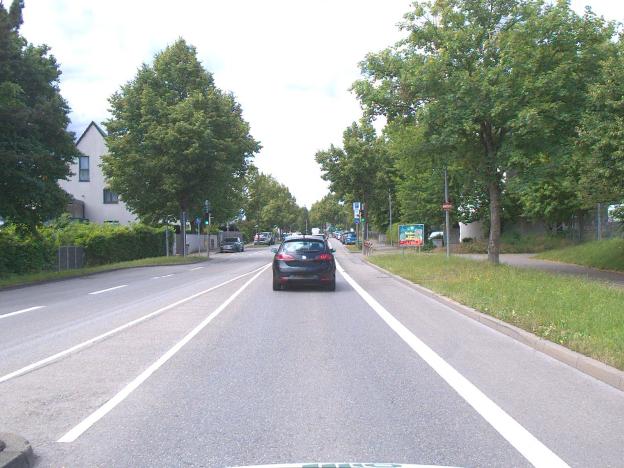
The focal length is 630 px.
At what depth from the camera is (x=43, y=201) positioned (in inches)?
1113

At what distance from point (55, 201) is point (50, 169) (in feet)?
4.60

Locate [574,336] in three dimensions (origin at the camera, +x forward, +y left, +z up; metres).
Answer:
(8.57, -3.58, -1.33)

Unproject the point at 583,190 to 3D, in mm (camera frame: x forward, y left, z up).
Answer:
(27942, -12112, 1844)

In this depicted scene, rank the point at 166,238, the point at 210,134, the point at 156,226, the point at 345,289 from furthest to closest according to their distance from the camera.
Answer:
the point at 166,238 → the point at 156,226 → the point at 210,134 → the point at 345,289

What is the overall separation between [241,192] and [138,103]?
31.5 meters

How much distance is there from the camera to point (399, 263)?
2552cm

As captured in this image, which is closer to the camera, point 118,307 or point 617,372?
point 617,372

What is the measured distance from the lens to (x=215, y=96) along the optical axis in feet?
124

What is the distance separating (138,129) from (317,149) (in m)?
20.7

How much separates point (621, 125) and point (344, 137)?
37316mm

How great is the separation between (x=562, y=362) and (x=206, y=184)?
32.0 metres

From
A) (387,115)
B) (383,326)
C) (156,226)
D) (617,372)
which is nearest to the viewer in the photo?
(617,372)

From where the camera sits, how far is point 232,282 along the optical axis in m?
19.6

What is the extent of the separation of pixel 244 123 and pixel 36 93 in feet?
52.2

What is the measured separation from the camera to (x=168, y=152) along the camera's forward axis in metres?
37.7

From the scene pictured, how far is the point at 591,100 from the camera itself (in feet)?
70.1

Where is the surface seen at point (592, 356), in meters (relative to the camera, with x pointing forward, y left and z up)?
(7.36, -3.29, -1.37)

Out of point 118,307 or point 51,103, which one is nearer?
point 118,307

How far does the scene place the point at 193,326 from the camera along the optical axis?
10242mm

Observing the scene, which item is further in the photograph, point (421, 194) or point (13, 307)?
point (421, 194)

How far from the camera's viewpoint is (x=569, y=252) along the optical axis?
33372 millimetres

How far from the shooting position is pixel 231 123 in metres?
38.4
